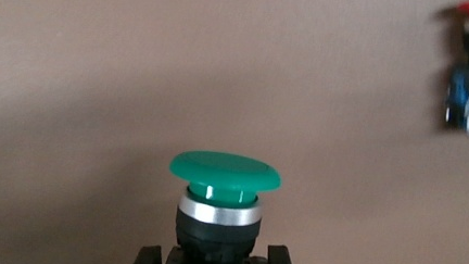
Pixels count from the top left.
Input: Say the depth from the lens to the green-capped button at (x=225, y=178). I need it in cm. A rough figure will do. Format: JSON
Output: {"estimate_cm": 13}
